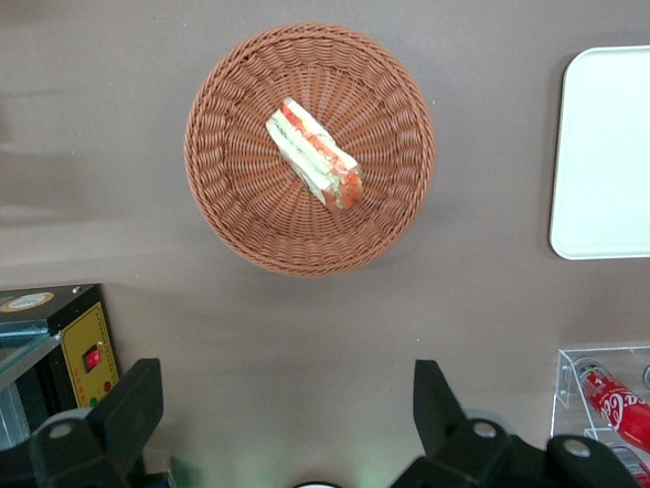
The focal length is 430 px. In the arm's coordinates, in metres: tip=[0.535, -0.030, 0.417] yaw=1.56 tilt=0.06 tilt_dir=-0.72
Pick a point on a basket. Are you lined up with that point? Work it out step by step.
Basket: at (350, 84)
Where the gripper would land: (323, 205)
Gap right in the image ≈ 0.035 m
Gap up in the image ≈ 0.148 m
Image right, in the arm's axes = (cos(yaw), sin(yaw)) = (cos(1.56), sin(1.56)) = (0.011, 1.000)
Image up, in the arm's axes = (-sin(yaw), cos(yaw)) = (-1.000, 0.011)
Move = gap right * image right + gap up * image up = 0.035 * (0.011, 1.000) + 0.148 * (-1.000, 0.011) = (-0.148, 0.037) m
Target = tip + move = (0.535, -0.030) + (-0.148, 0.037) = (0.387, 0.007) m
Length of the move = sqrt((-0.148)^2 + 0.037^2) = 0.153 m
Lined up (within 0.02 m)? 0.153 >= 0.02, so no
